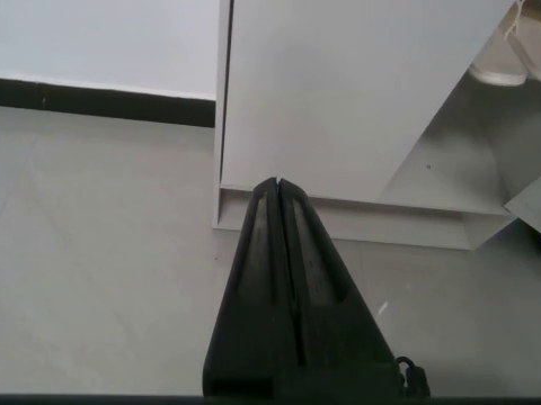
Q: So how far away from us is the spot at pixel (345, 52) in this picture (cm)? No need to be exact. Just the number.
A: 32
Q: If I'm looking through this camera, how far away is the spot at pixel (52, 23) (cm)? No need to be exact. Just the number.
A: 53
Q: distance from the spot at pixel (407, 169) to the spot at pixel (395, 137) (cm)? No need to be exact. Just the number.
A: 15
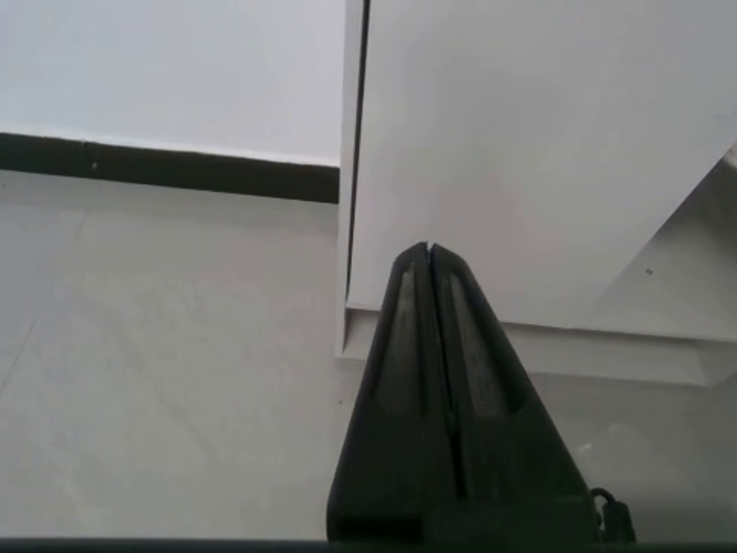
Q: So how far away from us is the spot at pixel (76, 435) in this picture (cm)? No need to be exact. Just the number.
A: 48
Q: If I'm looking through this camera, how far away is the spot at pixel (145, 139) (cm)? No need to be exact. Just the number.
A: 59
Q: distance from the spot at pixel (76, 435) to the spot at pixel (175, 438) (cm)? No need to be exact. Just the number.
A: 9
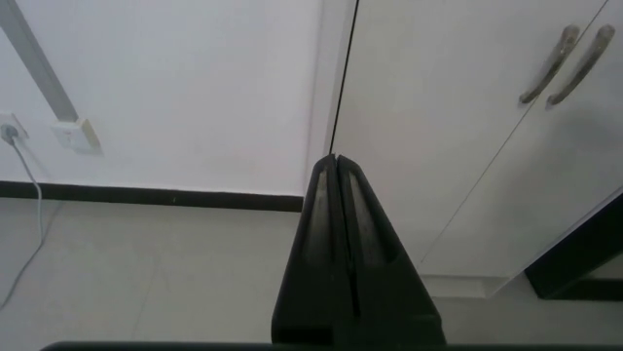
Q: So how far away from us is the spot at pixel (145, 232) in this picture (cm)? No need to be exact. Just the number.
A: 75
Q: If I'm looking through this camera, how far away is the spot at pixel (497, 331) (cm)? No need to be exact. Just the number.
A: 71
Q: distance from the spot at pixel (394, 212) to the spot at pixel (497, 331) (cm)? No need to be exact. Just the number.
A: 48
